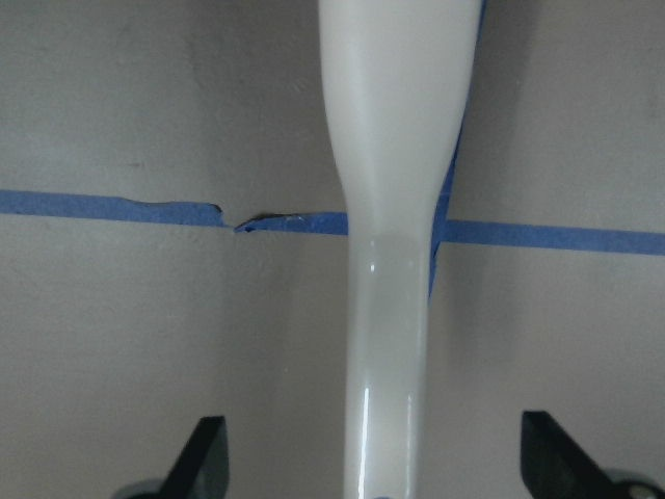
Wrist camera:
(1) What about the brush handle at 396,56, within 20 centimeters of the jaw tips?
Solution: yes
